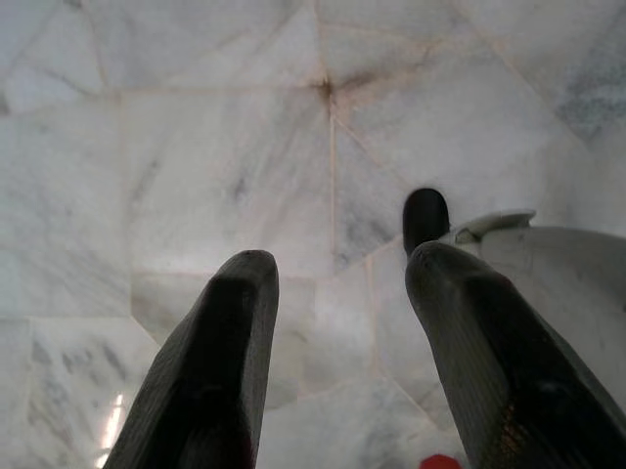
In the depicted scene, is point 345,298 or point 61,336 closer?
point 345,298

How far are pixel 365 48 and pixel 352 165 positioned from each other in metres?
0.192

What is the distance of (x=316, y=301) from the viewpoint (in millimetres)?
707

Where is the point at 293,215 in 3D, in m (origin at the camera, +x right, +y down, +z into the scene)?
(-0.039, -0.032, 0.696)

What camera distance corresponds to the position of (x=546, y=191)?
2.087ft

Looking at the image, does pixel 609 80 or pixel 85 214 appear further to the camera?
pixel 85 214

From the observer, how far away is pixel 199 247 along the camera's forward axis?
73.0 cm

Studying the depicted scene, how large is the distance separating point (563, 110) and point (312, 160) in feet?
1.333

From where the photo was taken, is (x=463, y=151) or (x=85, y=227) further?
(x=85, y=227)

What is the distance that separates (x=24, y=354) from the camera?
81.1 centimetres

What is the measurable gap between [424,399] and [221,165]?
0.547 meters

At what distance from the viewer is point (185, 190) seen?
2.367 feet

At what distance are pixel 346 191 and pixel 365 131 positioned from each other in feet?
0.340

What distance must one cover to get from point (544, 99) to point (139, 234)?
2.408ft

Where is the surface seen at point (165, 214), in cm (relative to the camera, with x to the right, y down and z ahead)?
(-27.7, -3.6, 73.2)

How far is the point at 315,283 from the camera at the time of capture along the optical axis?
70.4 cm

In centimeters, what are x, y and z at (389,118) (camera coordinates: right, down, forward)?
(12.1, -19.0, 65.6)

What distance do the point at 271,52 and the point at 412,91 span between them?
0.246m

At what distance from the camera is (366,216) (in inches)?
26.69

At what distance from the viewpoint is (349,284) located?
695 mm

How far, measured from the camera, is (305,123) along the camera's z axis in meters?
0.677
